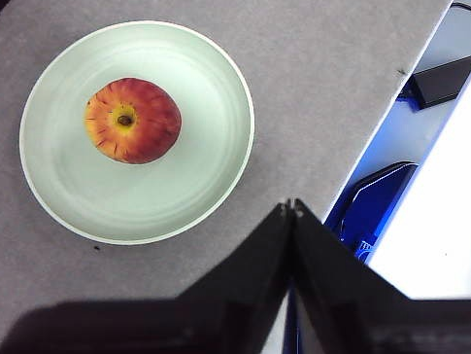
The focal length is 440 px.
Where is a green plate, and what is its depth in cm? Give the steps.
Position in the image: (116, 202)
Opposite edges: (20, 132), (252, 132)
Size in pixels = 252 - 20 = 232 px
True size ~ 20.0 cm
Depth = focal length * true size / size in pixels = 440 * 20.0 / 232 = 37.9 cm
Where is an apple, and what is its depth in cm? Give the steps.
Position in the image: (133, 120)
Opposite edges: (101, 89), (164, 153)
Size in pixels = sqrt((164 - 101)**2 + (153 - 89)**2) = 90 px
True size ~ 7.2 cm
Depth = focal length * true size / size in pixels = 440 * 7.2 / 90 = 35.2 cm
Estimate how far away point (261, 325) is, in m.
0.083
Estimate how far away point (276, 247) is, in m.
0.100
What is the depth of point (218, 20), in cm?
44.6
